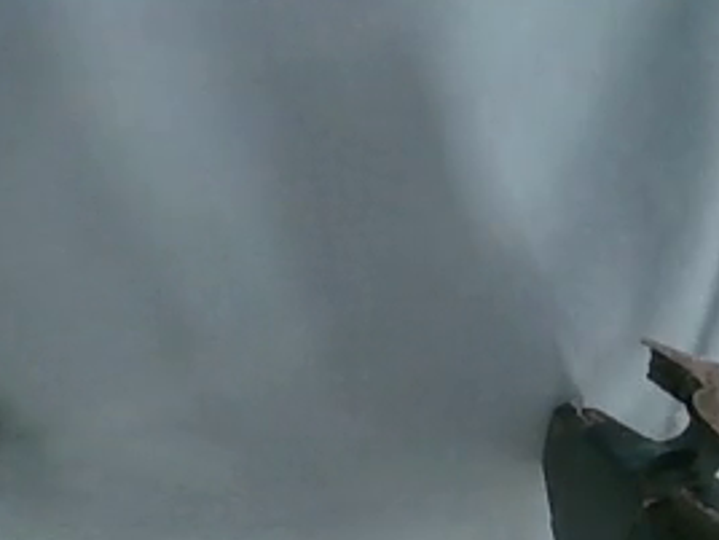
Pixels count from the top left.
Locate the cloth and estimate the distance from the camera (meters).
<274, 202>, 0.15 m

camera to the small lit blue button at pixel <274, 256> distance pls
No small lit blue button in view, so I can't say.

